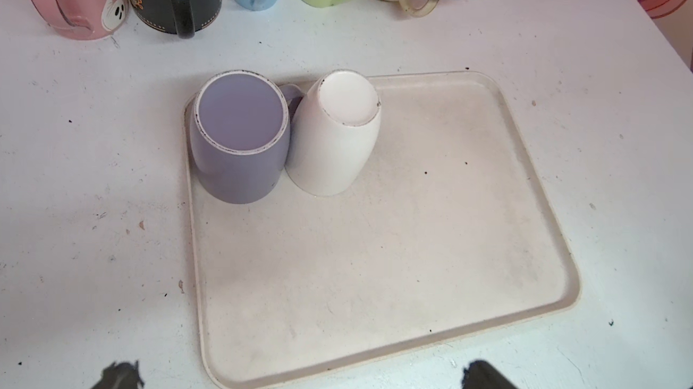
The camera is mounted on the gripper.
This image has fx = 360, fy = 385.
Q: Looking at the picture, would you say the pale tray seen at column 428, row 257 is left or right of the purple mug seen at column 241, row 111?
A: Right.
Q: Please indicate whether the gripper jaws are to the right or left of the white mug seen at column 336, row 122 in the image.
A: Left.
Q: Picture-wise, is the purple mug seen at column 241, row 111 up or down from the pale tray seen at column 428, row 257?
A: Up.
